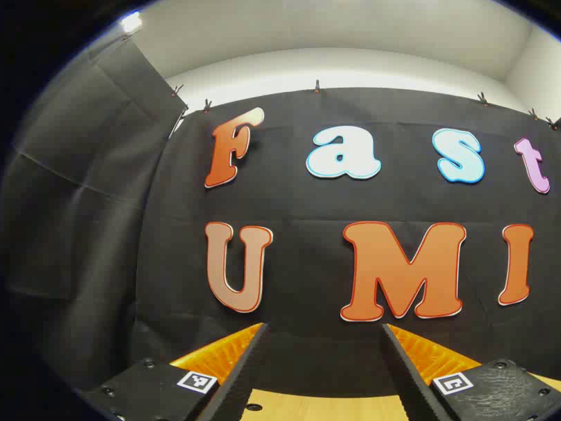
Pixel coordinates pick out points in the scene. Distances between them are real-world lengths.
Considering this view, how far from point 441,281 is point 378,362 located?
354mm

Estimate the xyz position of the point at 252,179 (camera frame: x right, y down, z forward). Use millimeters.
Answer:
(-100, -125, 775)

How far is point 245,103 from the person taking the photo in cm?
95.1

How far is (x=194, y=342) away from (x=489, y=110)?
162.0 centimetres

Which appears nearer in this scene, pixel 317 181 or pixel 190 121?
pixel 317 181

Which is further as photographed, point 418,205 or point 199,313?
point 199,313

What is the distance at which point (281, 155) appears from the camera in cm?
76.2

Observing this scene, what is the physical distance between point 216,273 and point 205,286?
0.098 meters

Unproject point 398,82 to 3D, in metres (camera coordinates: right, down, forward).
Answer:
(0.492, -0.694, 0.762)

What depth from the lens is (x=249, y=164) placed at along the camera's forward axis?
0.799m

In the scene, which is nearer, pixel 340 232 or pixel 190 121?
pixel 340 232

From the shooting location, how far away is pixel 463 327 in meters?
0.369

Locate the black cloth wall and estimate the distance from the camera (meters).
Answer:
(313, 205), 0.656 meters

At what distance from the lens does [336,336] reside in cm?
53.6

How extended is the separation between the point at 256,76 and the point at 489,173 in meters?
1.248

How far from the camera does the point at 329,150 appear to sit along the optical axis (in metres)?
0.698

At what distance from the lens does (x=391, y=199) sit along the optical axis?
576 millimetres

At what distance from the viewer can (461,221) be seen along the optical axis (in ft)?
1.547
